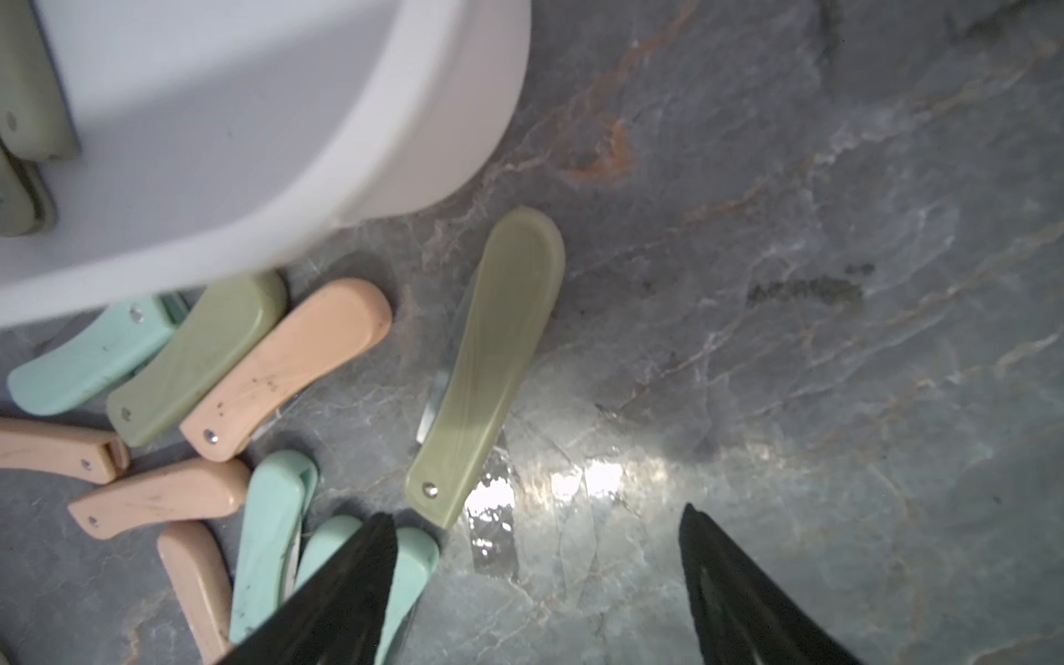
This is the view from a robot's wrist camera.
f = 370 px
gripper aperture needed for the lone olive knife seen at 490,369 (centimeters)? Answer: 2.5
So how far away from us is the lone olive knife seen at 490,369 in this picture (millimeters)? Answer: 115
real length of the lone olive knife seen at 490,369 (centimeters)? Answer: 10.2
